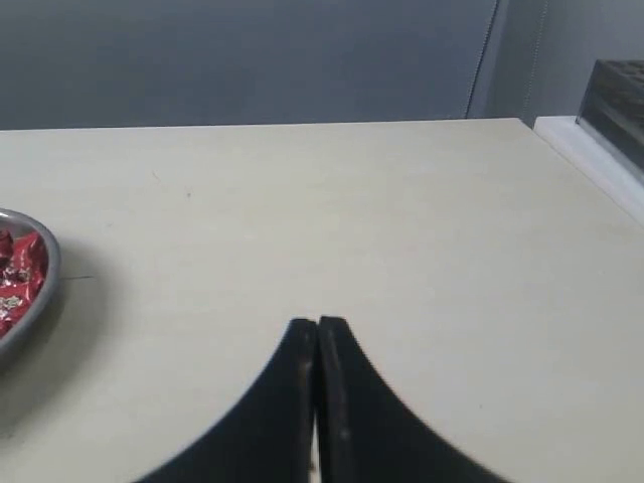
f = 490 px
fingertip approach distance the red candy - 253mm
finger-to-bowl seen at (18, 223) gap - 380mm
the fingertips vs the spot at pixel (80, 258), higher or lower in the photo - lower
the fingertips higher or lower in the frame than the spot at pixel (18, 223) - lower
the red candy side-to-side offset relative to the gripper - left 225mm
